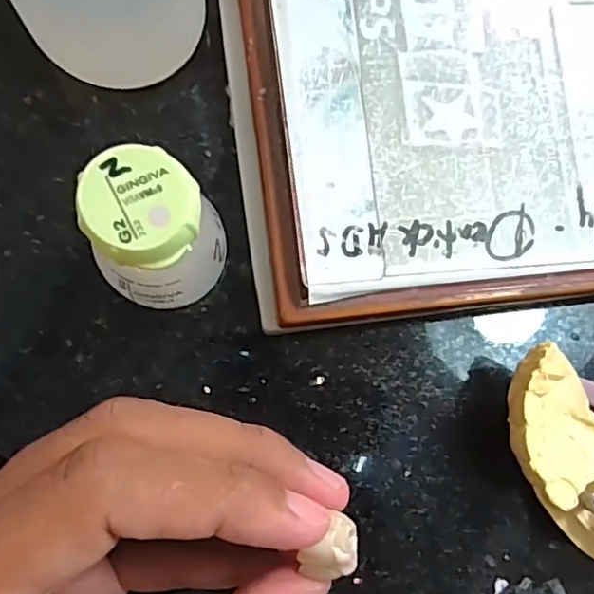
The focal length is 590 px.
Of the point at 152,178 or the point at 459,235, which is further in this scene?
the point at 459,235

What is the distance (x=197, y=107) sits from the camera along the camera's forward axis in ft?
0.579

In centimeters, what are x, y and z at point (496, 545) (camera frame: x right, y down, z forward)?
(5.9, 7.3, 16.3)

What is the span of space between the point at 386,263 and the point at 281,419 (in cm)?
5.3

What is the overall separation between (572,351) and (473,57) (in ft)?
0.293

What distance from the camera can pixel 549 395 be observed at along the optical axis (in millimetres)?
151

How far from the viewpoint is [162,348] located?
0.166 metres

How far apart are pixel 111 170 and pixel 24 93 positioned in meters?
0.065

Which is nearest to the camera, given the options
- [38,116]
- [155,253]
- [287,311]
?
[155,253]

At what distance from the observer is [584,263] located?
15.8 cm

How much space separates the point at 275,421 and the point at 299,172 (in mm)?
67

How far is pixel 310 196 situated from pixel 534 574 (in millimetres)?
126

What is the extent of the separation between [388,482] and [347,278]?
2.42 inches

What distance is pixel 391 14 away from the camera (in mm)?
162

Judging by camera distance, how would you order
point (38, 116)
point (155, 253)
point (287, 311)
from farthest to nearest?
point (38, 116) > point (287, 311) > point (155, 253)

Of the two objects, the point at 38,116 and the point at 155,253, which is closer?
the point at 155,253

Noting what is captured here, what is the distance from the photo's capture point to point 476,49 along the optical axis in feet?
0.534

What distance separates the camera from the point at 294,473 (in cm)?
12.4

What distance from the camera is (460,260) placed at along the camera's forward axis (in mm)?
153

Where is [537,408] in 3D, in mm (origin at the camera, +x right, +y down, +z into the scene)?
(64, 29, 148)

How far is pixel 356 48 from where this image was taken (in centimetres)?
15.9

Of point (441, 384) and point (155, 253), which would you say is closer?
point (155, 253)

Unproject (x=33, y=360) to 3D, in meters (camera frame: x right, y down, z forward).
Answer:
(-0.069, 0.017, 0.163)
